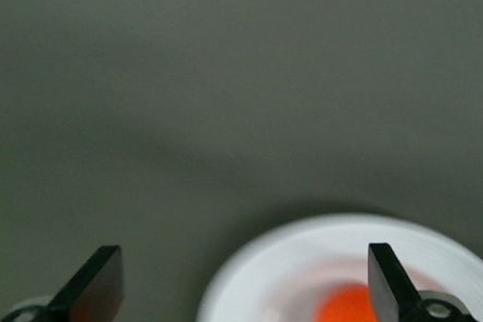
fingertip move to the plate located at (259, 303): Right: 0.1 centimeters, down: 8.1 centimeters, forward: 12.0 centimeters.
